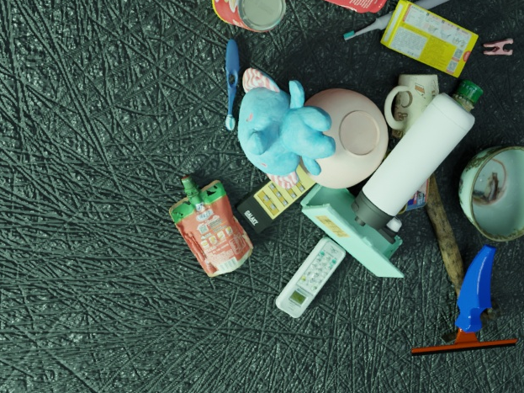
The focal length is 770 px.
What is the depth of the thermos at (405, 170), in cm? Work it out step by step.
Opposite edges: (463, 97), (358, 220)
Actual size across the line of sight ≈ 24.1 cm
Apparent size = √((463 − 358)² + (220 − 97)²) = 162 px
Depth = focal length × actual size ÷ apparent size = 770 × 24.1 ÷ 162 = 114.5 cm
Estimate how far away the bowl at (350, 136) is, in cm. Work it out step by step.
Opposite edges: (346, 89), (346, 188)
Actual size across the line of sight ≈ 14.6 cm
Apparent size = 188 − 89 = 99 px
Depth = focal length × actual size ÷ apparent size = 770 × 14.6 ÷ 99 = 113.6 cm
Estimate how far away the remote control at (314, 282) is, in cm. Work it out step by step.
Opposite edges: (336, 243), (284, 312)
Actual size across the line of sight ≈ 13.6 cm
Apparent size = √((336 − 284)² + (312 − 243)²) = 86 px
Depth = focal length × actual size ÷ apparent size = 770 × 13.6 ÷ 86 = 121.8 cm
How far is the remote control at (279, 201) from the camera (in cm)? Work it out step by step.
Opposite edges: (247, 220), (305, 170)
Actual size across the line of sight ≈ 11.6 cm
Apparent size = √((305 − 247)² + (220 − 170)²) = 77 px
Depth = focal length × actual size ÷ apparent size = 770 × 11.6 ÷ 77 = 116.0 cm
